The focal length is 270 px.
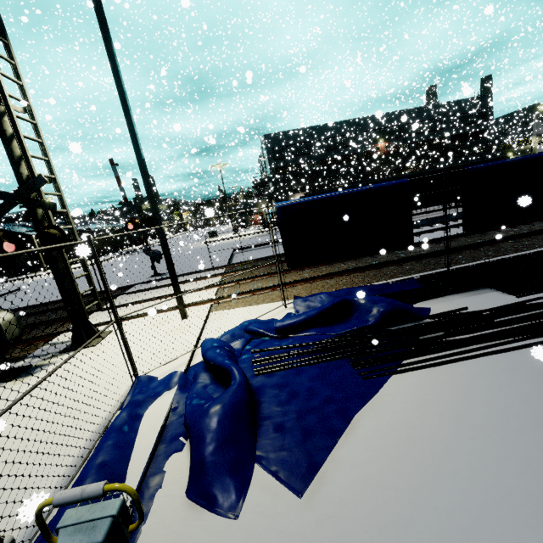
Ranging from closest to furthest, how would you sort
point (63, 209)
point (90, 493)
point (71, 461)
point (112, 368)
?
point (90, 493), point (71, 461), point (112, 368), point (63, 209)

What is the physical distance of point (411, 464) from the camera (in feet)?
10.1

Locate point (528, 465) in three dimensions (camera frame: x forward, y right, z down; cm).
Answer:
(286, 270, 204)

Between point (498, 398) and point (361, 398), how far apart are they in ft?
5.91

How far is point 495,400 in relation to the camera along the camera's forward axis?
12.2 feet

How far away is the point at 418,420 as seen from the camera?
363 centimetres

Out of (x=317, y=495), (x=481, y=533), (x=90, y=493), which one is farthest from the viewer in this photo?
(x=317, y=495)

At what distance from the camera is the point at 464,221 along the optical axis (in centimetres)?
855

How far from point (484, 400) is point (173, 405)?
4808 mm

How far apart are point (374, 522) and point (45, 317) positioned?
52.9 ft

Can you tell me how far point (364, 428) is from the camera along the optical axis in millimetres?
3656

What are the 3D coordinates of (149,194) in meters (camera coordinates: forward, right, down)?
(7.90, -3.54, -2.23)

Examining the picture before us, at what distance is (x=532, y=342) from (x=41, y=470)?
26.3 ft

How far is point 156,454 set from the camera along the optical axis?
3865 millimetres

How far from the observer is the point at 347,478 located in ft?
10.1

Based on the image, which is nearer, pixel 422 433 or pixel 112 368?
pixel 422 433

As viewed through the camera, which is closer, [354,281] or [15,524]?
[15,524]

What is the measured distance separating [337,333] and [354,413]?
2244mm

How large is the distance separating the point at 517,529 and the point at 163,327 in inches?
322

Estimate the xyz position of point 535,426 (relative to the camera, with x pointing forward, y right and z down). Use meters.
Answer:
(3.26, 3.17, 1.86)

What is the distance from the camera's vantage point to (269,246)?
25.1 m

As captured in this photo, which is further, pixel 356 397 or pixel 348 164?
pixel 348 164

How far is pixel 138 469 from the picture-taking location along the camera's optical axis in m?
3.52
